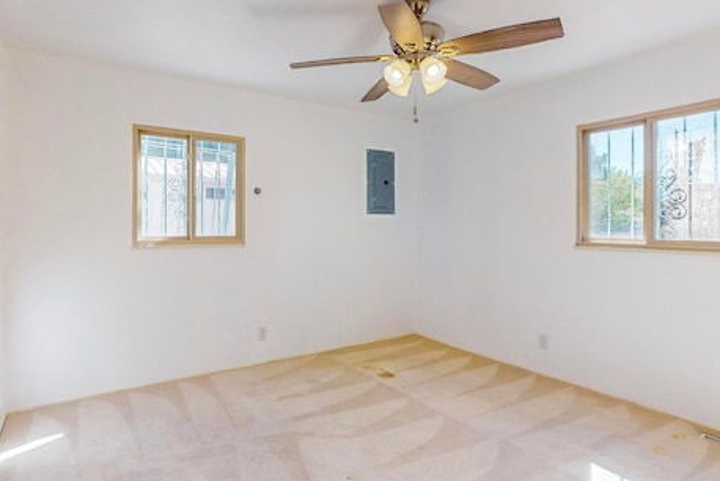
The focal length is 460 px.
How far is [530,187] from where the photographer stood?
3804 millimetres

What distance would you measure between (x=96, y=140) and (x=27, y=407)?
1894 mm

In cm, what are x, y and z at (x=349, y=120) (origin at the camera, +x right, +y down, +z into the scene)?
(-9, -123, 471)

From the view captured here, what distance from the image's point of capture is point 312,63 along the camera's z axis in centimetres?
247

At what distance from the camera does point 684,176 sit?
2.81 meters

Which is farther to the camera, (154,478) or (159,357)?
(159,357)

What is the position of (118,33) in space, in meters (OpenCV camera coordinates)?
(-1.46, -1.27, 2.98)

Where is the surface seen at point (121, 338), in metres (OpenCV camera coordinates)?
(-1.76, 0.73, 3.75)

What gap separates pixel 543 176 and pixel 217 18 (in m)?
2.63

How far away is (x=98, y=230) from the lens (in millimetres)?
3633

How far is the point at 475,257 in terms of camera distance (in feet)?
14.4

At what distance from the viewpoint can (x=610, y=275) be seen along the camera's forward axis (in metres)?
3.22

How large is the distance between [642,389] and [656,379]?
0.13 meters

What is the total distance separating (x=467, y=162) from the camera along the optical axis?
4448 millimetres

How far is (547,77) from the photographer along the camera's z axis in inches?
137

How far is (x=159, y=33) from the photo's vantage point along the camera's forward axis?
9.68ft

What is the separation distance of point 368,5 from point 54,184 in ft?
8.35

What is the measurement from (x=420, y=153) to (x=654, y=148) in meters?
2.53

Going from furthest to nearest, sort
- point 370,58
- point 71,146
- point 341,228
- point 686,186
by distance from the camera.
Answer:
point 341,228 → point 71,146 → point 686,186 → point 370,58

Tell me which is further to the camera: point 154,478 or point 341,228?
point 341,228

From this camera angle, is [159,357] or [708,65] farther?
[159,357]

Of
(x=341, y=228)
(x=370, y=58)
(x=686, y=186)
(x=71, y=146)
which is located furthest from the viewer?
(x=341, y=228)

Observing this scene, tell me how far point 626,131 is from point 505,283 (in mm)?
1631
